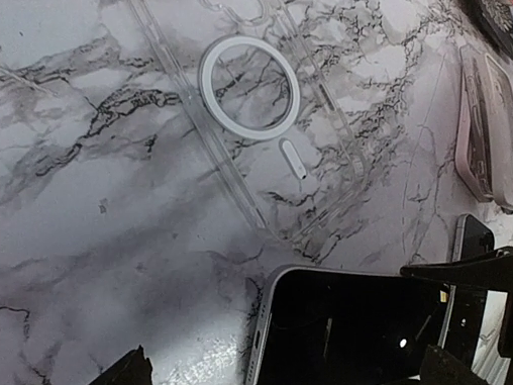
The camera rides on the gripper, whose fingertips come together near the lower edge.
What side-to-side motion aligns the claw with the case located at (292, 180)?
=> Right by 0.4 cm.
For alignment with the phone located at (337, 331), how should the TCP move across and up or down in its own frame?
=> Right by 2.7 cm, down by 4.2 cm.
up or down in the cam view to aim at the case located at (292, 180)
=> Up.
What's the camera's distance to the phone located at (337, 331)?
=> About 16.0 cm.
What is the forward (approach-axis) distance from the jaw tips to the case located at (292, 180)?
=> About 9.5 cm.
